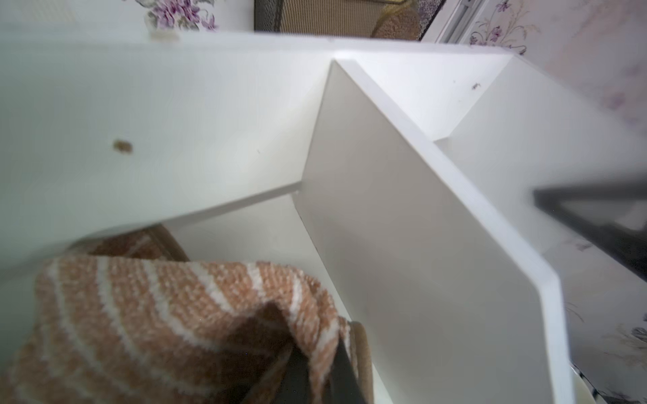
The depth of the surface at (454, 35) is 0.518 m.
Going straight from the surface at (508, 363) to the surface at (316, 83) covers 0.123 m.
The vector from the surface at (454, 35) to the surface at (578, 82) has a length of 0.247 m.
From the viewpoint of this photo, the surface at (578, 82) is 0.411 m away.
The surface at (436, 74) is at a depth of 0.159 m.
